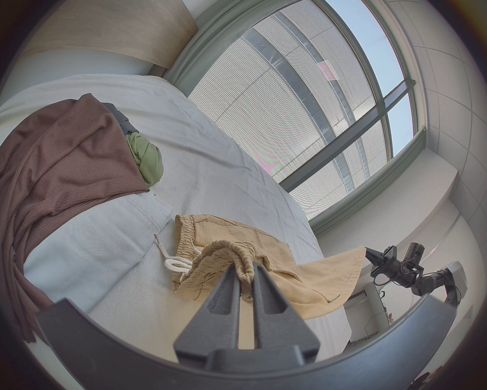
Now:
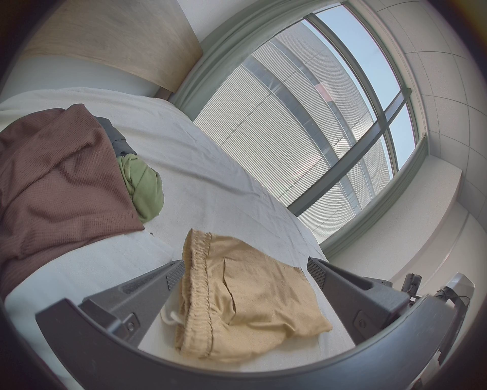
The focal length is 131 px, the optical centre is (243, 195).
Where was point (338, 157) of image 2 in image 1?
[336, 136]
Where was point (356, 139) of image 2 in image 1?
[356, 120]
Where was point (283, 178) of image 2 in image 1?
[280, 154]
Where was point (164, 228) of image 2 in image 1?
[164, 192]
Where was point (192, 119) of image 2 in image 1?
[186, 95]
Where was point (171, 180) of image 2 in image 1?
[168, 153]
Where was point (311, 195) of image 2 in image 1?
[302, 172]
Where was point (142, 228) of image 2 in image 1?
[148, 190]
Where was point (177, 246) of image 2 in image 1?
[174, 205]
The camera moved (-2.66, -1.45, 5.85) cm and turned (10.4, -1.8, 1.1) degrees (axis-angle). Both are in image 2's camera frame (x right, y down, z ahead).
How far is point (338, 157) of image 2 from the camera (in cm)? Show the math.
Match in image 1: (336, 136)
Lens distortion: too large to triangulate
Depth by eye ≈ 122.8 cm
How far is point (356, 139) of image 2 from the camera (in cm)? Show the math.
Match in image 1: (356, 120)
Lens distortion: too large to triangulate
Depth by eye ≈ 113.4 cm
